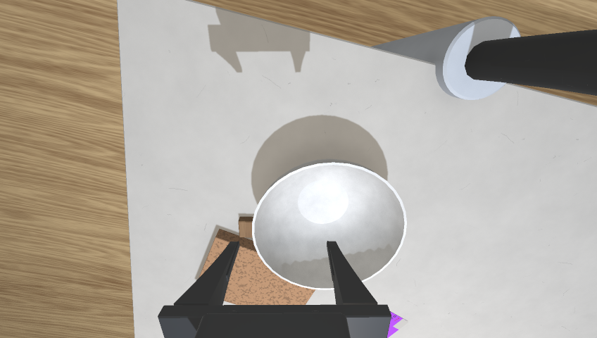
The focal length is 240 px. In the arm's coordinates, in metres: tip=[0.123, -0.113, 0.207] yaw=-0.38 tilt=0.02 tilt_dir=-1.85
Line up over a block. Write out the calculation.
Block: pixel (245, 227)
Going straight down, the gripper lands at: (290, 147)
Gap right in the picture ≈ -0.072 m
Gap up in the picture ≈ -0.125 m
Picture right, in the arm's axes = (cos(yaw), sin(yaw)) = (cos(-0.38), sin(-0.38)) = (0.929, -0.371)
Picture up, in the arm's axes = (-sin(yaw), cos(yaw)) = (0.371, 0.929)
Move = gap right · picture right + gap up · picture up = -0.072 · (0.929, -0.371) + (-0.125) · (0.371, 0.929) = (-0.113, -0.089) m
Target = tip + move = (0.123, -0.113) + (-0.113, -0.089) = (0.010, -0.202) m
Length of the move = √((-0.113)² + (-0.089)²) = 0.144 m
Lined up to begin with (within 0.02 m)? 0.144 ≥ 0.02, so no
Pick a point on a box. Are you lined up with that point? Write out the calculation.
Box: pixel (254, 277)
Going straight down, the gripper lands at: (290, 147)
Gap right in the picture ≈ -0.064 m
Gap up in the picture ≈ -0.220 m
Picture right, in the arm's axes = (cos(yaw), sin(yaw)) = (cos(-0.38), sin(-0.38)) = (0.929, -0.371)
Picture up, in the arm's axes = (-sin(yaw), cos(yaw)) = (0.371, 0.929)
Move = gap right · picture right + gap up · picture up = -0.064 · (0.929, -0.371) + (-0.220) · (0.371, 0.929) = (-0.141, -0.181) m
Target = tip + move = (0.123, -0.113) + (-0.141, -0.181) = (-0.018, -0.294) m
Length of the move = √((-0.141)² + (-0.181)²) = 0.229 m
Lined up (within 0.02 m)? 0.229 ≥ 0.02, so no
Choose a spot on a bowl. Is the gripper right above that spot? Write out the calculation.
Bowl: pixel (325, 216)
Going straight down, the gripper lands at: (290, 147)
Gap right in the picture ≈ 0.054 m
Gap up in the picture ≈ -0.113 m
Picture right, in the arm's axes = (cos(yaw), sin(yaw)) = (cos(-0.38), sin(-0.38)) = (0.929, -0.371)
Picture up, in the arm's axes = (-sin(yaw), cos(yaw)) = (0.371, 0.929)
Move = gap right · picture right + gap up · picture up = 0.054 · (0.929, -0.371) + (-0.113) · (0.371, 0.929) = (0.008, -0.125) m
Target = tip + move = (0.123, -0.113) + (0.008, -0.125) = (0.131, -0.238) m
Length of the move = √(0.008² + (-0.125)²) = 0.125 m
Lined up (within 0.02 m)? 0.125 ≥ 0.02, so no
